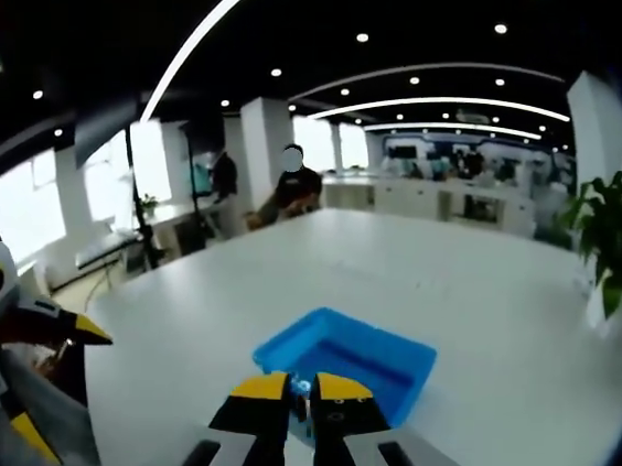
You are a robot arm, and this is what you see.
Q1. what is distance of the table at (325, 261) to the camera
A1. roughly 0.59 m

Q2. Which of point (460, 256) and point (457, 98) is the camera farther from?
A2. point (457, 98)

Q3. please estimate depth for point (468, 233)
A3. roughly 0.73 m

Q4. Give me the depth of point (463, 112).
A4. roughly 3.96 m

Q5. Could you estimate how far point (440, 246) is from the camera?
A5. roughly 0.63 m

Q6. For this image, determine the depth of point (425, 143).
A6. roughly 4.93 m

